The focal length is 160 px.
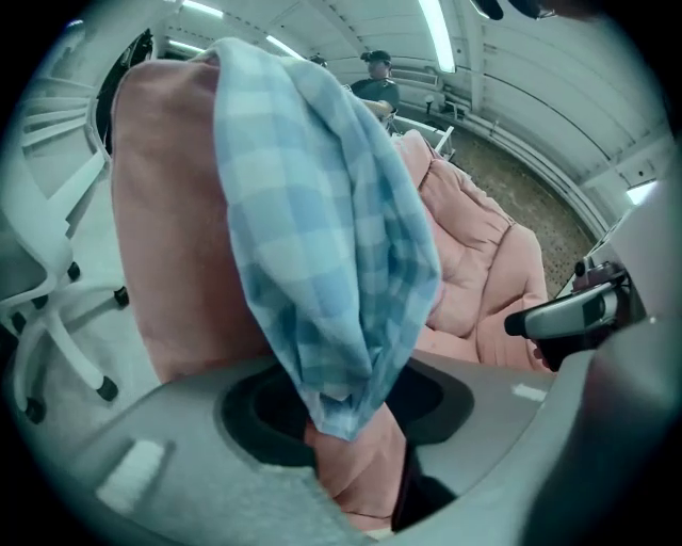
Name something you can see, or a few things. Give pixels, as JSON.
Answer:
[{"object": "pink quilted cloth", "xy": [176, 235]}, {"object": "checked cloth", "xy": [320, 235]}]

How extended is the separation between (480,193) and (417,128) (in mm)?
2354

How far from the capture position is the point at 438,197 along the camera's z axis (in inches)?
17.31

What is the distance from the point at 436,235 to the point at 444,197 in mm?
128

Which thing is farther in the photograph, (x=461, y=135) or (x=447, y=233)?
(x=461, y=135)

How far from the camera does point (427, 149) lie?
449 millimetres

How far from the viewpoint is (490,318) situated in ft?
1.10

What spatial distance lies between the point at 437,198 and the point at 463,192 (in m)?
0.10

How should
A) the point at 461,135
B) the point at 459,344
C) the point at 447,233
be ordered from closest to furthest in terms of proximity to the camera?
the point at 459,344, the point at 447,233, the point at 461,135

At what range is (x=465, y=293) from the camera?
0.39 m

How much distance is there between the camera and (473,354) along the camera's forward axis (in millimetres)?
289

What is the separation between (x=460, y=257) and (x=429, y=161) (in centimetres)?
33.0

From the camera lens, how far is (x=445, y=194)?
0.43 m

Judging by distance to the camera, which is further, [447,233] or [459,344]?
[447,233]

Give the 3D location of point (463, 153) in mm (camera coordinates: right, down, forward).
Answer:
(1932, -1865, 1940)

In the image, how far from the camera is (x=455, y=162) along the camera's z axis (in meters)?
2.04

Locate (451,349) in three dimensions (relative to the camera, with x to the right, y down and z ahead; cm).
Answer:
(24.0, 18.6, 30.0)

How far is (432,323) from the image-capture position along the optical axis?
381mm
